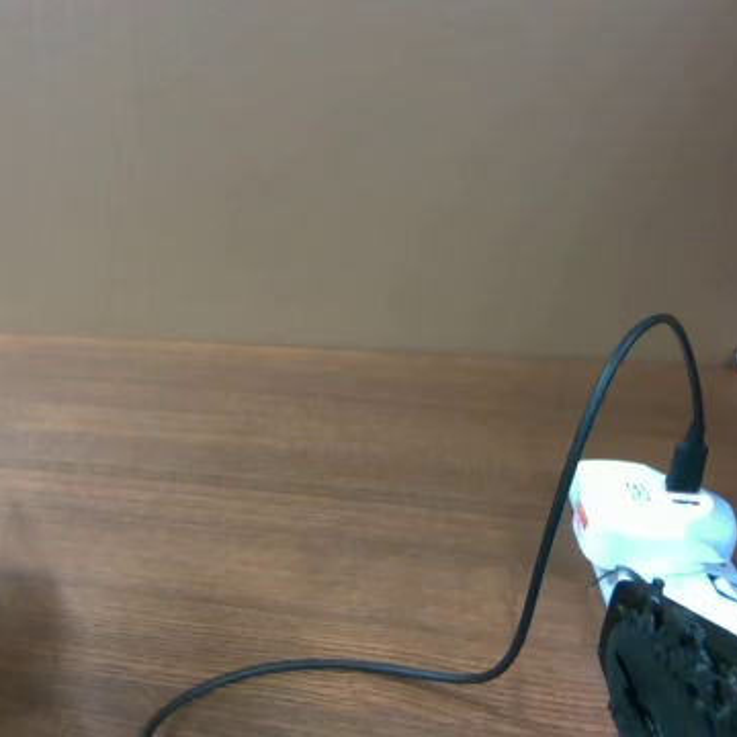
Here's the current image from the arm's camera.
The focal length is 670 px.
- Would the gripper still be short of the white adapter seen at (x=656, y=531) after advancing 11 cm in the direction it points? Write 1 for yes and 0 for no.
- 1
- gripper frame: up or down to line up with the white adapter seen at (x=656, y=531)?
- down
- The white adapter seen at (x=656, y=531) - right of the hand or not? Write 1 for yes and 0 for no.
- 1
